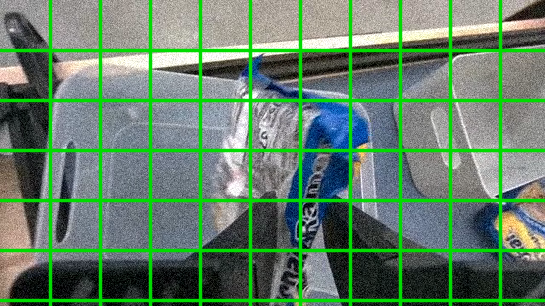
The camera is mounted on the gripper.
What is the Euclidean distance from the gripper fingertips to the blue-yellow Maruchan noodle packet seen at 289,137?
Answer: 0.027 meters in a straight line.
